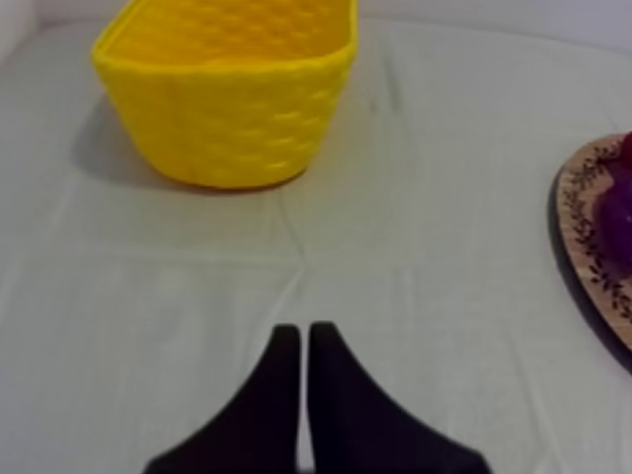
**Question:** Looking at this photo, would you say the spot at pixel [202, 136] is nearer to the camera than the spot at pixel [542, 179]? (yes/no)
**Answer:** yes

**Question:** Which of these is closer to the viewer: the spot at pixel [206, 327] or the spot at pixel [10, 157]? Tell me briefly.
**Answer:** The spot at pixel [206, 327], it seems.

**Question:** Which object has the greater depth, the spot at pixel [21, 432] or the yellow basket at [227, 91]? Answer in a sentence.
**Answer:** That's the yellow basket at [227, 91].

